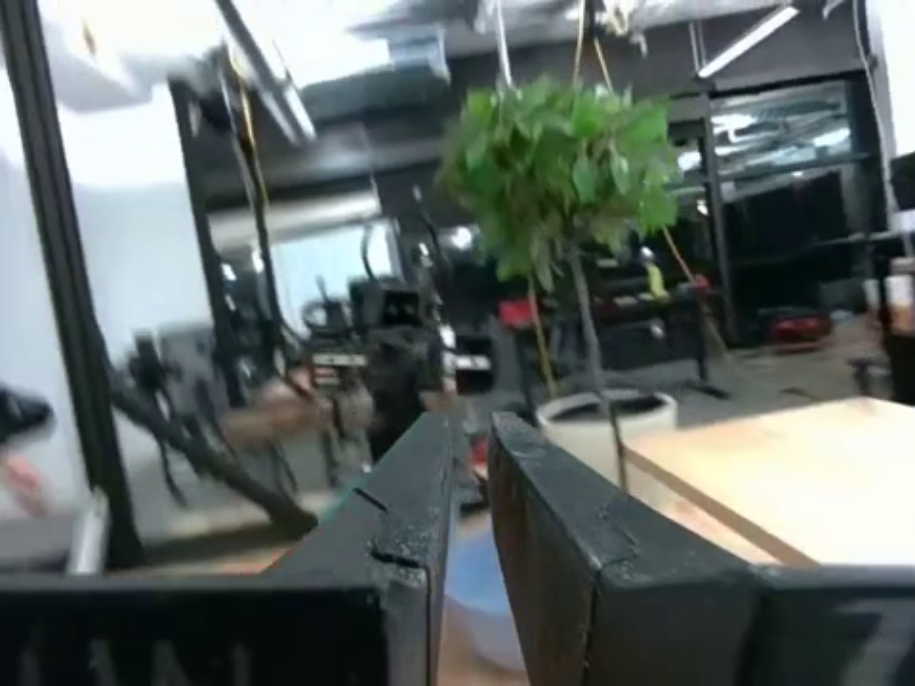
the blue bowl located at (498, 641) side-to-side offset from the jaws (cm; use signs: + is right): +4.4
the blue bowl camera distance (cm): 43.0
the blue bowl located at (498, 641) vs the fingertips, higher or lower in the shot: lower
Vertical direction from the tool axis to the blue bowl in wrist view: down
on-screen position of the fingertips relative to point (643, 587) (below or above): above
